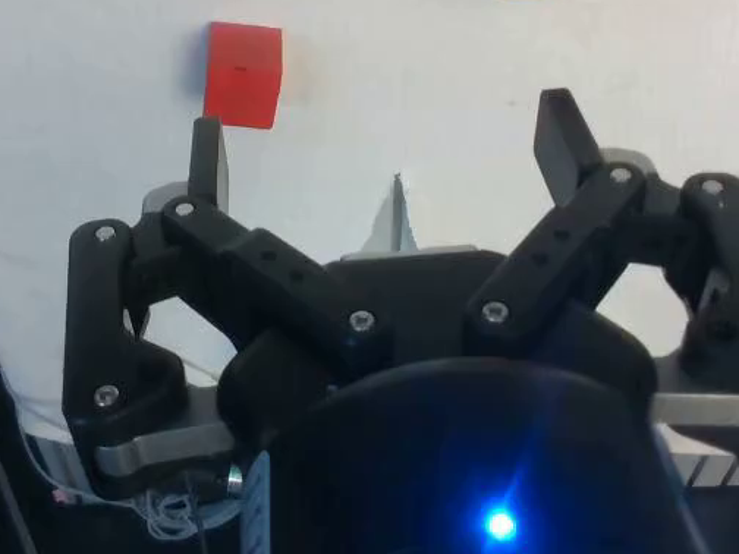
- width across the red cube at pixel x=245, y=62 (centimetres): 4.7
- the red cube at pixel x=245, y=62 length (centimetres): 6.8
